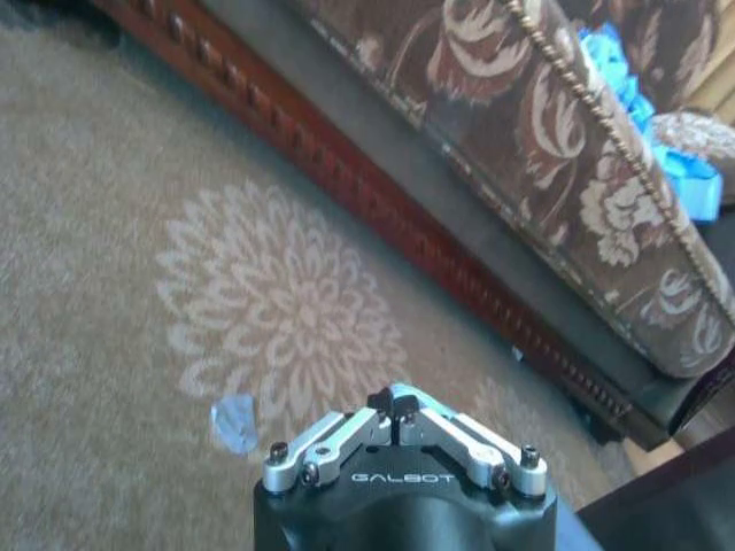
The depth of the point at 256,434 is 44.5 cm.
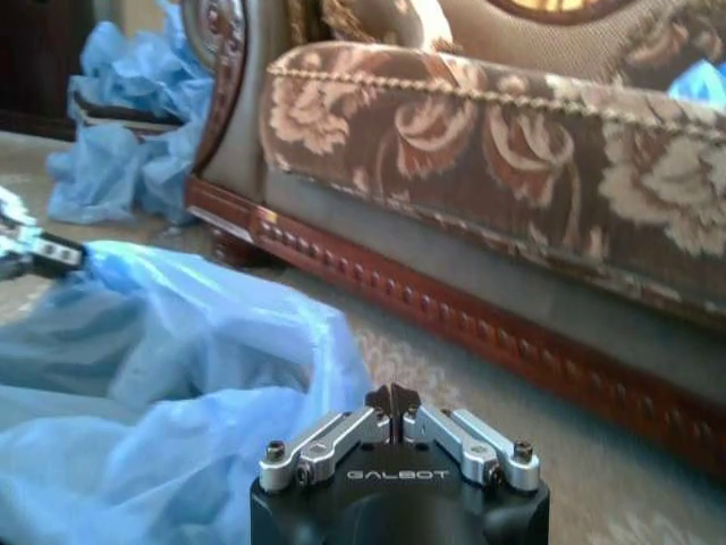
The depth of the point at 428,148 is 62.5 cm.
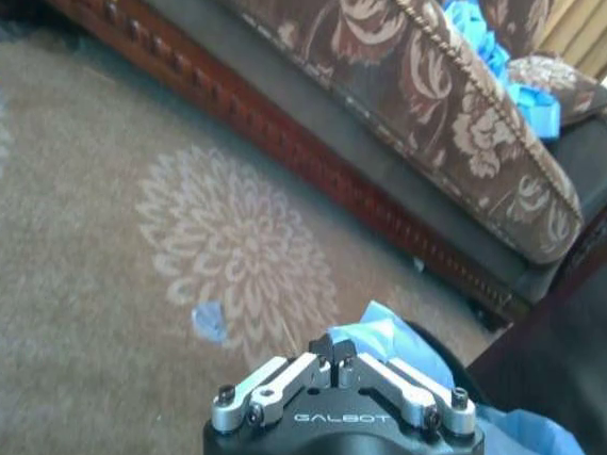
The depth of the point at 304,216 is 90.5 cm.
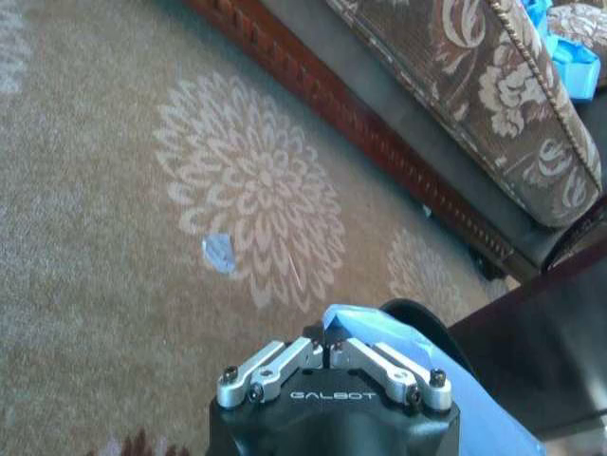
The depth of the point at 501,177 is 79.3 cm.
